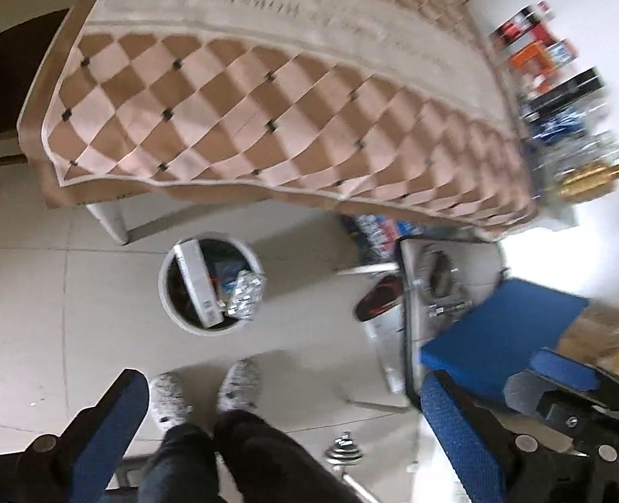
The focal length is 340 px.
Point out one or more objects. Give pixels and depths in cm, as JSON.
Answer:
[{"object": "foil pack", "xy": [246, 291], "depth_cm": 76.5}, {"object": "white bin", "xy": [210, 283], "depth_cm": 72.7}, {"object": "checked tablecloth", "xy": [280, 83], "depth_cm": 37.6}]

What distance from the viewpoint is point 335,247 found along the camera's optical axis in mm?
1191

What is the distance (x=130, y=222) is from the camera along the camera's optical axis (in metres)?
0.920

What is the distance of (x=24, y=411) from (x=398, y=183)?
3.769 ft

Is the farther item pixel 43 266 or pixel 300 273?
pixel 300 273

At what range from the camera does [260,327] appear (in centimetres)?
102.2

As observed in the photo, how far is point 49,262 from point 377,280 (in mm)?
1126

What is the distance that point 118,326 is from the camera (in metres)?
0.846

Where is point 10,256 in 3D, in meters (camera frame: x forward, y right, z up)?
(0.730, -0.919, 0.002)

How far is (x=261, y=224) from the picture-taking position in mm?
1095

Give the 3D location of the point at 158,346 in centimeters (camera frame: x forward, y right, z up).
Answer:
(88.2, -44.1, -27.4)

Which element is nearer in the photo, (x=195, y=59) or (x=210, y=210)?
(x=195, y=59)

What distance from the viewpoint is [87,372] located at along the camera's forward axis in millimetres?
774

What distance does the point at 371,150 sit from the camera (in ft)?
1.337

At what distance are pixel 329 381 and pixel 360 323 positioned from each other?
0.767 feet

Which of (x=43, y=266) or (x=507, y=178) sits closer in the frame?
(x=507, y=178)

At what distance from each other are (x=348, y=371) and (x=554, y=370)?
99.3cm

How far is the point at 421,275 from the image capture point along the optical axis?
0.764 metres
